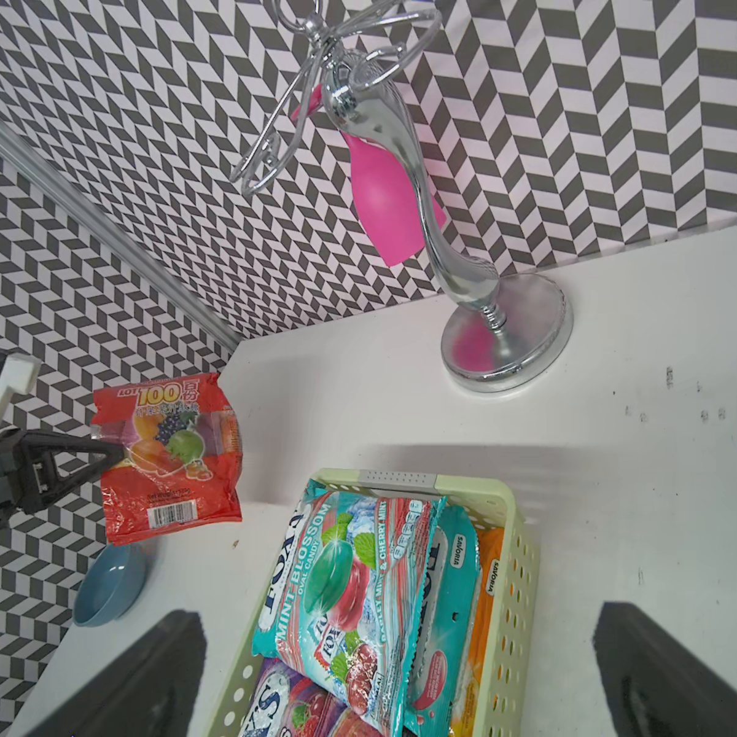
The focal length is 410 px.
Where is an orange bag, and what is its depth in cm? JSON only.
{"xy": [168, 489], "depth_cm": 45.5}
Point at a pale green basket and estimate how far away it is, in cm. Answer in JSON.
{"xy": [484, 495], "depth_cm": 28.4}
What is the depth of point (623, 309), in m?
0.386
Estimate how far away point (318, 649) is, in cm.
28.9
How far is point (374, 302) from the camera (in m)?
0.645
